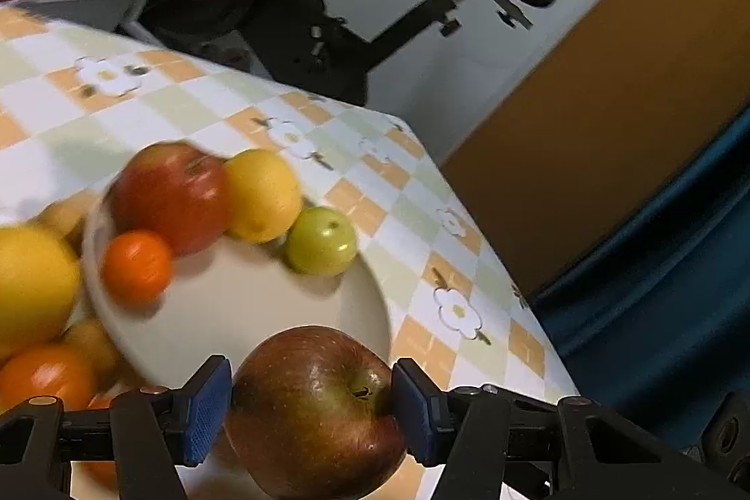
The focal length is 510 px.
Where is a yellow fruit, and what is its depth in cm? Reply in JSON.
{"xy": [262, 195], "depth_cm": 30.0}
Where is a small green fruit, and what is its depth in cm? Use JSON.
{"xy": [323, 240], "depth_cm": 32.2}
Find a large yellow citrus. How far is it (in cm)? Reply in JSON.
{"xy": [11, 289], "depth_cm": 17.3}
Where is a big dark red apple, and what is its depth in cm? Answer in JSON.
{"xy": [316, 415], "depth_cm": 13.4}
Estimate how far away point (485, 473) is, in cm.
7.0
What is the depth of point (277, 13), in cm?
120.0
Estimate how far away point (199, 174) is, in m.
0.26
